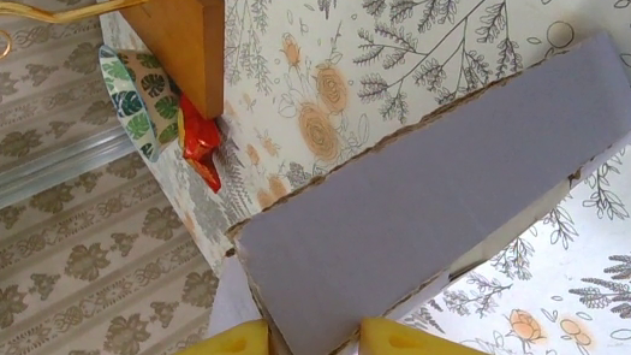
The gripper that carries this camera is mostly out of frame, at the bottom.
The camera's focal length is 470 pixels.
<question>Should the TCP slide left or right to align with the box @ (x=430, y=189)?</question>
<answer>Right, I think.</answer>
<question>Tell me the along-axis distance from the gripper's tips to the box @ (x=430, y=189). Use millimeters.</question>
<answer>Around 22 millimeters to go.</answer>
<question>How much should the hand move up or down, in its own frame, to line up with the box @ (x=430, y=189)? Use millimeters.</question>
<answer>The gripper should go 23 millimeters up.</answer>
